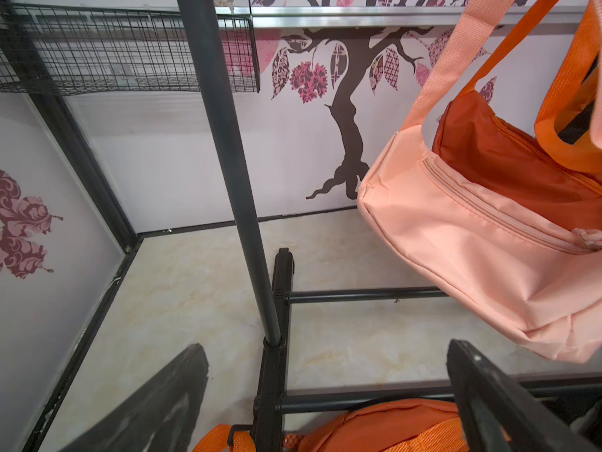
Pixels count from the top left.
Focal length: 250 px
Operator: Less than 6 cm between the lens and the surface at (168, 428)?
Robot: No
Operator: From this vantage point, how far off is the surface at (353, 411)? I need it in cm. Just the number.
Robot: 32.6
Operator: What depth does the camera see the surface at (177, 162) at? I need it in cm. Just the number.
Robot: 60.1
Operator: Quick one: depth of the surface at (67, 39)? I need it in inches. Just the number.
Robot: 17.4
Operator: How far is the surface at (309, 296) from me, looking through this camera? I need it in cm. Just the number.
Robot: 46.4
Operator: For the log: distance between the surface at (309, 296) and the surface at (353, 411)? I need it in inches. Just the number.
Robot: 7.1
